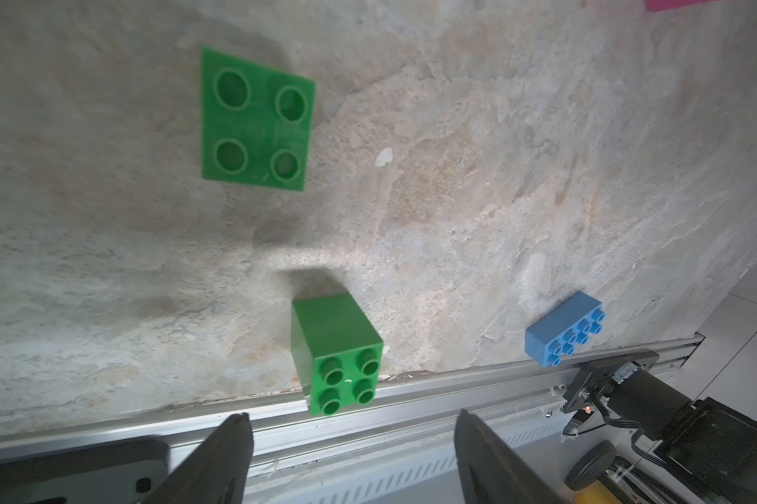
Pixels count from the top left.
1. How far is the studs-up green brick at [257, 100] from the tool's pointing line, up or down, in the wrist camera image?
up: 91 mm
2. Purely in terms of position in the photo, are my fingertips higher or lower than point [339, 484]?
higher
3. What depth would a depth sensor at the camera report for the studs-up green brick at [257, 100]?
83 mm
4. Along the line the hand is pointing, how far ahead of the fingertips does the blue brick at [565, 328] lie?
122 mm
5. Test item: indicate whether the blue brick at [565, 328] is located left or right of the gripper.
right
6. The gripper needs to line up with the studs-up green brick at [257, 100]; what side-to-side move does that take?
left: 28 mm
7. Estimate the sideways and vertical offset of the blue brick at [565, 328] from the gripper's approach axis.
right: 175 mm, then down: 60 mm
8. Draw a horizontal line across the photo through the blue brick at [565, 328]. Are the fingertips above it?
no
